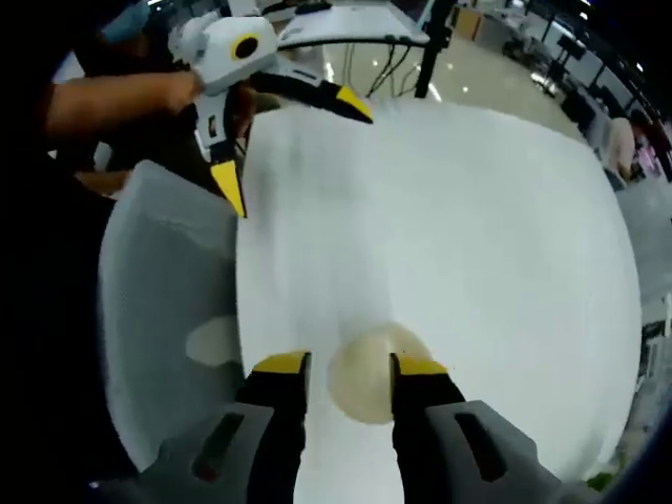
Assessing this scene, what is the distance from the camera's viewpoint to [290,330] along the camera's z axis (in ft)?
0.805

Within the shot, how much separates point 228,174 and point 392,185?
0.720ft

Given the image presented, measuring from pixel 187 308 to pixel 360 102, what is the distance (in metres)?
0.312

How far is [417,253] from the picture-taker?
0.889ft

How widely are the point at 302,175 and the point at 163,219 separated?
0.202m

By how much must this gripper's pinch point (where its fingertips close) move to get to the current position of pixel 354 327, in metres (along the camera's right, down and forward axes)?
(-0.003, 0.026, 0.119)

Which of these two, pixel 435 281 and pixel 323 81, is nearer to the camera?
pixel 323 81

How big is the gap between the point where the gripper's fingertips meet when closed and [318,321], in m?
0.130

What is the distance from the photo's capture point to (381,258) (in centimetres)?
26.9

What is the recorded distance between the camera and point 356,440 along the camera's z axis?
20.2 cm

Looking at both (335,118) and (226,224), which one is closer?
(226,224)

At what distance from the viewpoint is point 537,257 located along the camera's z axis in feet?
0.879

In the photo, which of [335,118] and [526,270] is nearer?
[526,270]

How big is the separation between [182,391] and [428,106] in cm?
63.3

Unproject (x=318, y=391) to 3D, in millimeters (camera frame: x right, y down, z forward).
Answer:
(-33, 157, 224)

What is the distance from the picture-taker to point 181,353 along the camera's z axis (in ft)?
0.659

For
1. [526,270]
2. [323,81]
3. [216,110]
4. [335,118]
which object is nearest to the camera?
[216,110]

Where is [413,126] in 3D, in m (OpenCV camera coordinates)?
(0.117, -0.230, 0.337)

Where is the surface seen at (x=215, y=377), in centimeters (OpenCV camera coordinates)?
(-18.7, 17.3, 24.2)

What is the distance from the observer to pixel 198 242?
245 mm

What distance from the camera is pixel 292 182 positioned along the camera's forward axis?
30.3 cm

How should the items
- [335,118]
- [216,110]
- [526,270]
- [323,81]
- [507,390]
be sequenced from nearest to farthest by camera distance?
1. [216,110]
2. [323,81]
3. [507,390]
4. [526,270]
5. [335,118]

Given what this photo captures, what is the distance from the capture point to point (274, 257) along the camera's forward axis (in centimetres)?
27.1

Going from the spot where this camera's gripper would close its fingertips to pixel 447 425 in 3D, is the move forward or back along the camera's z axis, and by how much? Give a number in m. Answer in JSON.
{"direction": "back", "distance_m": 0.077}

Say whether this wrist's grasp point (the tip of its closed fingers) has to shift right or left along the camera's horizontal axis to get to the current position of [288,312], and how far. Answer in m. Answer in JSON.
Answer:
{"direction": "left", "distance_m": 0.081}

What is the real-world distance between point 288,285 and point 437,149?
12.33 inches
